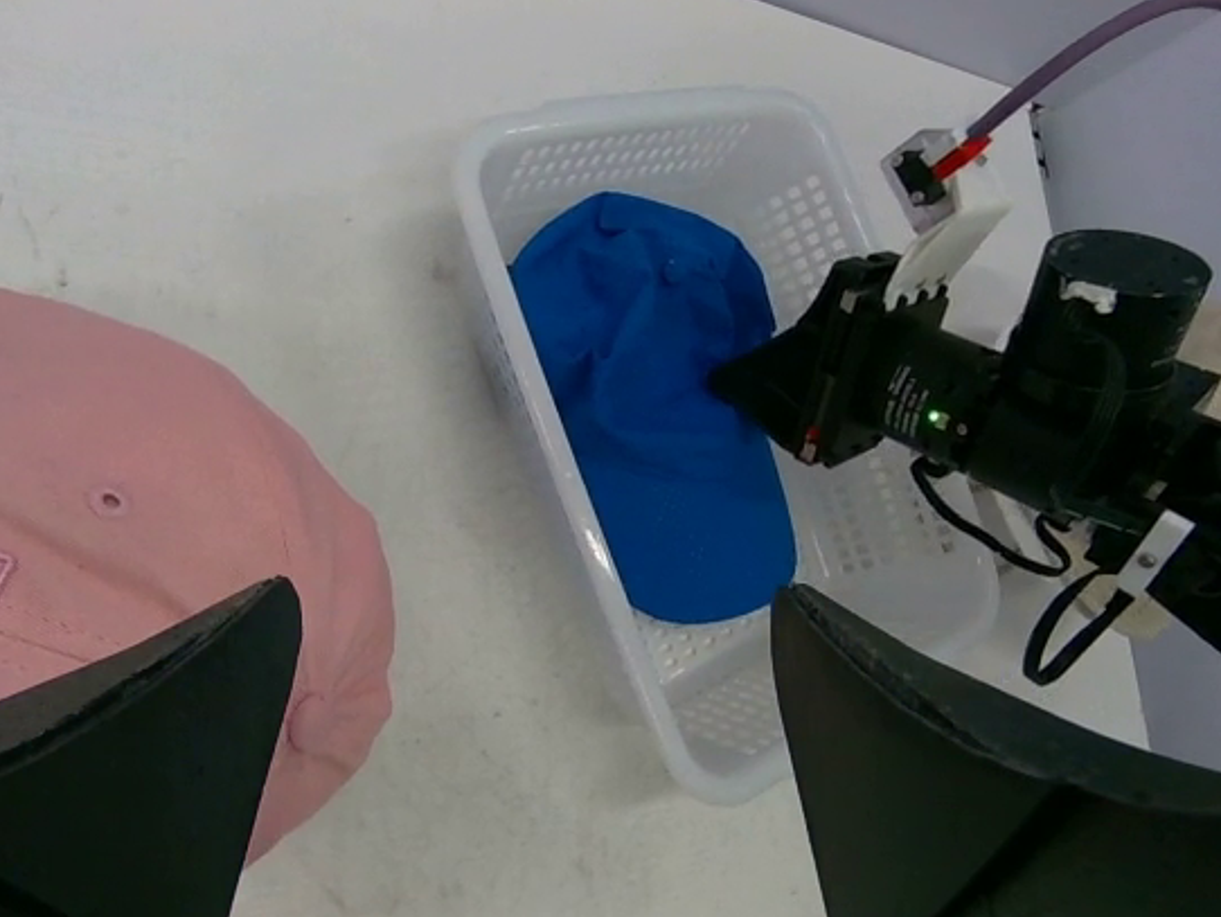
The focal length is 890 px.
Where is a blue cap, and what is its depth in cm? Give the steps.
Pixel: (640, 294)
Endpoints: (606, 194), (756, 610)
Apparent size = √((756 - 606)² + (610 - 194)²) = 442 px
Real size ≈ 25.7 cm
Depth = focal length × real size / apparent size = 890 × 25.7 / 442 = 51.7 cm
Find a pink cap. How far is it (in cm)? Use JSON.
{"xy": [73, 483], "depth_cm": 18.9}
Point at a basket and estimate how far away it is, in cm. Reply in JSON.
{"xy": [749, 158], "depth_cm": 54.2}
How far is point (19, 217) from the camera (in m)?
0.404
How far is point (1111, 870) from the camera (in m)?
0.056
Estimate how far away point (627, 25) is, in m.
0.606
